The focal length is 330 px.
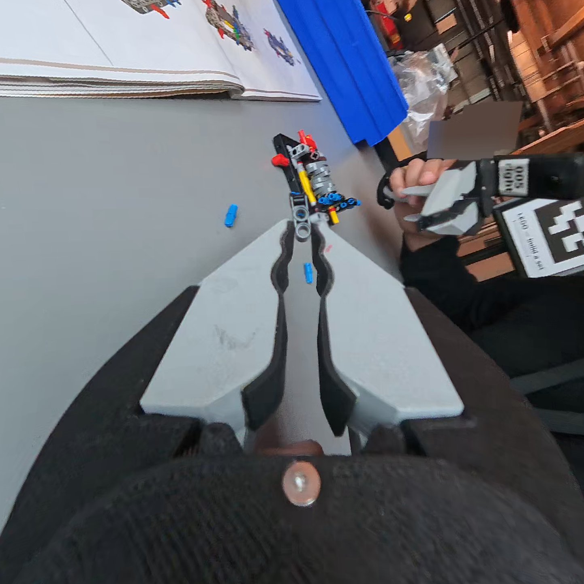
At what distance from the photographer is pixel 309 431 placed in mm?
202

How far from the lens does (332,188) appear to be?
0.286m

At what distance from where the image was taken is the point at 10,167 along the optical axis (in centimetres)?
11.1

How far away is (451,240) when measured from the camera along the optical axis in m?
0.455

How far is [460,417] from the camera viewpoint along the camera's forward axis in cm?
6.5

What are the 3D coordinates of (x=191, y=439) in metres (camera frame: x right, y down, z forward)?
(-0.019, 0.026, 0.065)

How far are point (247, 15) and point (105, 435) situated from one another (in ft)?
1.388

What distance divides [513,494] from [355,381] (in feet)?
0.100

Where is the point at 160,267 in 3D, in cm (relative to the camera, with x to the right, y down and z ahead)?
(-5.9, -1.3, 14.9)

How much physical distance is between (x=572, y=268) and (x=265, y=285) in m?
0.999

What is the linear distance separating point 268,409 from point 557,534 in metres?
0.053

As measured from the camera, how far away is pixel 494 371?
0.237ft

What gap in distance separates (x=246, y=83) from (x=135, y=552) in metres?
0.314

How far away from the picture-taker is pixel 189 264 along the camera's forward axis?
6.45 inches

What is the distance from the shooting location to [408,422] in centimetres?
6.5

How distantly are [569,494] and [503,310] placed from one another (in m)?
0.468

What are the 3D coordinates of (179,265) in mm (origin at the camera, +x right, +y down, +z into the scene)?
(-54, -15, 159)

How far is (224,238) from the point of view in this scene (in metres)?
0.191
